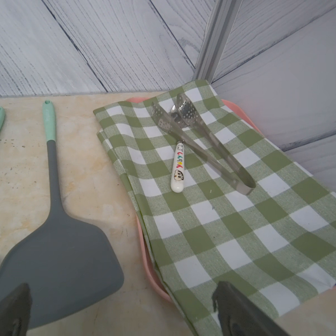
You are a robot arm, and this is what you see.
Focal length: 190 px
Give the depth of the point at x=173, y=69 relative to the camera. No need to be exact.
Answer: 16 in
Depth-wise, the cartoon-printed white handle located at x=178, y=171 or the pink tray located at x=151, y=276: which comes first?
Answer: the pink tray
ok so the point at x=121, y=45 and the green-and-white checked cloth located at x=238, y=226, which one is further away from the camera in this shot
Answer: the point at x=121, y=45
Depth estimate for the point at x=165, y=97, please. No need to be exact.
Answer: 14 in
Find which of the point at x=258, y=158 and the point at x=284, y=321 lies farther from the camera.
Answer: the point at x=258, y=158
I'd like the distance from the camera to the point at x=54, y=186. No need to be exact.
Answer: 7 in
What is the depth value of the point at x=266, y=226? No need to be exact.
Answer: 9 in
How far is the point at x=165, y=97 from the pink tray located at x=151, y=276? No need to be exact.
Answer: 11 in
